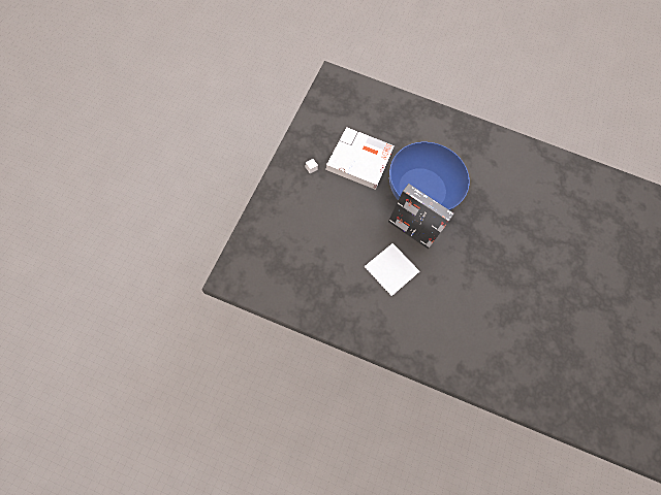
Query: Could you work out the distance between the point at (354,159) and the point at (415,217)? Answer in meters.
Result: ~0.202 m
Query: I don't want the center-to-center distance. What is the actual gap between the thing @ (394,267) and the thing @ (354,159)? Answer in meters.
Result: ~0.124 m
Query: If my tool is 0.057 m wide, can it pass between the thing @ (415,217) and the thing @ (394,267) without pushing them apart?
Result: no
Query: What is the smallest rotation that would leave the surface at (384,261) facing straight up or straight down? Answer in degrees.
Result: ~0 deg
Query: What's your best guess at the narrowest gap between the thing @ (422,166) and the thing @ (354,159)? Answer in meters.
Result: ~0.021 m
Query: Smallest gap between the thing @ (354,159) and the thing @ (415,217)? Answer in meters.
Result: ~0.067 m
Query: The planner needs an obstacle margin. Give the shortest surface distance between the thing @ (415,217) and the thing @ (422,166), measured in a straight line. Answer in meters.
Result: ~0.008 m
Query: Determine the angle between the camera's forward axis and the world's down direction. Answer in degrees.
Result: ~22 deg
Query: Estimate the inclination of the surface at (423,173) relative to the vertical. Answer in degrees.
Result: ~88 deg
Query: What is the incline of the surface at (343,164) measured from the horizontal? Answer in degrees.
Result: ~8 deg
